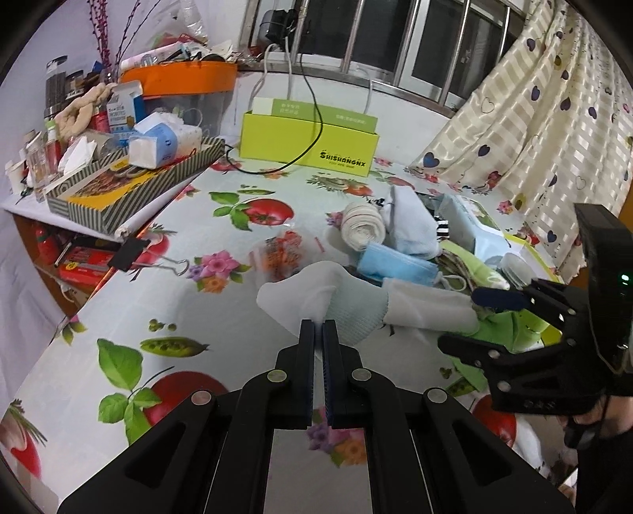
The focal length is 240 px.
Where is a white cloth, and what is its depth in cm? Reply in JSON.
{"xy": [361, 225], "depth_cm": 24.0}
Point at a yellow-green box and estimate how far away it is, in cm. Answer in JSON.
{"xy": [269, 138], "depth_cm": 42.3}
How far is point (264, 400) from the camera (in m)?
0.065
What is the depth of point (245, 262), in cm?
23.1
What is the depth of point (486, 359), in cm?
11.8
